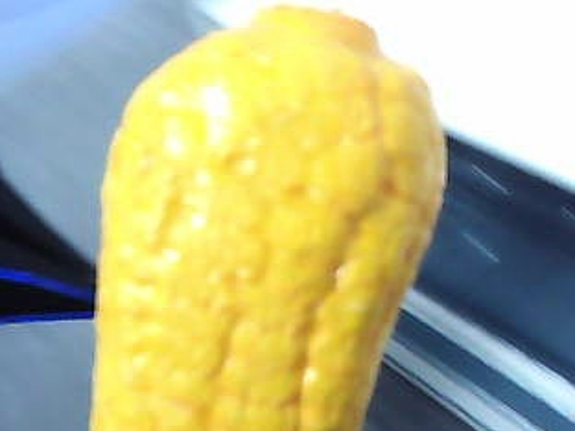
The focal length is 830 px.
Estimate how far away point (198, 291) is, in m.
0.085
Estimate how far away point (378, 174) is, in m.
0.083
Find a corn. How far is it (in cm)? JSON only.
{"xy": [247, 374], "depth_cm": 8.7}
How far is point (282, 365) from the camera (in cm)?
8.7
